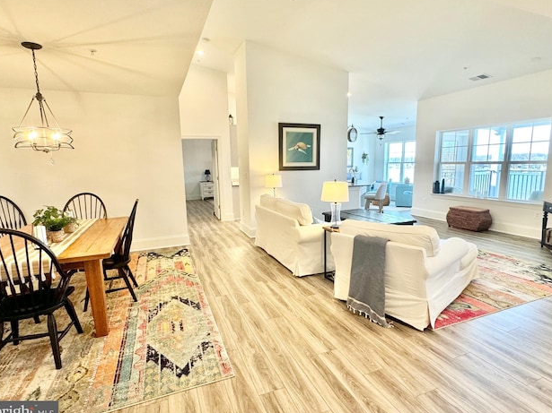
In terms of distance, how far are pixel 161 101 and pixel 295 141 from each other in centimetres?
253

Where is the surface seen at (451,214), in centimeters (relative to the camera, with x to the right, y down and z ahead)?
(383, 18, 627)

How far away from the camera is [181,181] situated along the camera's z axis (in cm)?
506

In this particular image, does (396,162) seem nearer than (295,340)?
No

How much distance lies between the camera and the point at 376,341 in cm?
232

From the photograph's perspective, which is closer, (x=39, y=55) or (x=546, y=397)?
(x=546, y=397)

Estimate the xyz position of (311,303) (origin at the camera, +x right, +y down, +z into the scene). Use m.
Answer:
(0.37, 1.02, 3.00)

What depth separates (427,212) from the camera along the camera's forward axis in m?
7.35

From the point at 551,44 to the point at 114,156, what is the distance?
22.2ft

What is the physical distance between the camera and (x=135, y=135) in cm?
467

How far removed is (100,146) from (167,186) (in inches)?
45.6

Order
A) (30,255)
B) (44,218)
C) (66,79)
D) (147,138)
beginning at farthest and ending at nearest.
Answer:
1. (147,138)
2. (66,79)
3. (44,218)
4. (30,255)

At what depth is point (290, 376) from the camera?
196cm

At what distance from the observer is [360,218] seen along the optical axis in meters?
4.63

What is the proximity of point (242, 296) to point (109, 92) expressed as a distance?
3.73 metres

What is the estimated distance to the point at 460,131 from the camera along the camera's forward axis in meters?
6.52

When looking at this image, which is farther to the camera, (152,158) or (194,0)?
(152,158)

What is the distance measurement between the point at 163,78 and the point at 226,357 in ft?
11.3

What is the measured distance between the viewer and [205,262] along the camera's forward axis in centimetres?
429

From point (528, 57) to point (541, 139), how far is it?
1546 mm

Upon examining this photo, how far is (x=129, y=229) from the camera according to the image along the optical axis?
3.01 m

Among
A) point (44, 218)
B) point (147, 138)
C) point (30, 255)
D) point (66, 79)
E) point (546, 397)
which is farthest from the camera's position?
point (147, 138)

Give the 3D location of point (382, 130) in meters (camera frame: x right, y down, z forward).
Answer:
(3.45, -2.46, 9.28)
